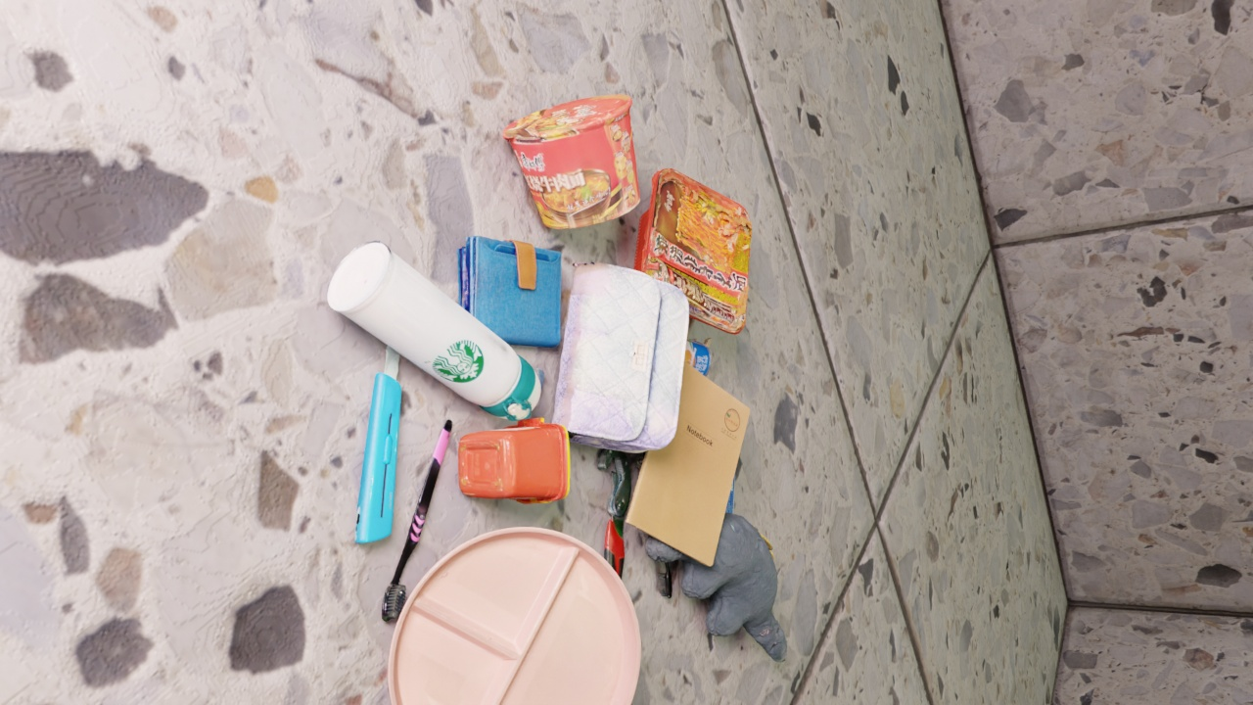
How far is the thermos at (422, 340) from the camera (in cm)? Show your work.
Edge pixels: (339, 264), (539, 400)
Physical size parallel to the image plane ≈ 21.4 cm
Apparent size = √((539 − 339)² + (400 − 264)²) = 242 px
Focal length ≈ 900 px
Depth = focal length × physical size / apparent size = 900 × 21.4 / 242 = 79.6 cm
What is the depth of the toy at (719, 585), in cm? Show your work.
Edge pixels: (647, 537), (784, 658)
Physical size parallel to the image plane ≈ 23.6 cm
Apparent size = √((784 − 647)² + (658 − 537)²) = 183 px
Depth = focal length × physical size / apparent size = 900 × 23.6 / 183 = 116.1 cm
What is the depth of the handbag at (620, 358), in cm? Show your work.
Edge pixels: (633, 268), (609, 449)
Physical size parallel to the image plane ≈ 19.6 cm
Apparent size = √((633 − 609)² + (449 − 268)²) = 183 px
Depth = focal length × physical size / apparent size = 900 × 19.6 / 183 = 96.4 cm
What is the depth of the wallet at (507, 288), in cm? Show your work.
Edge pixels: (509, 241), (509, 343)
Physical size parallel to the image plane ≈ 10.4 cm
Apparent size = 343 − 241 = 102 px
Depth = focal length × physical size / apparent size = 900 × 10.4 / 102 = 91.8 cm
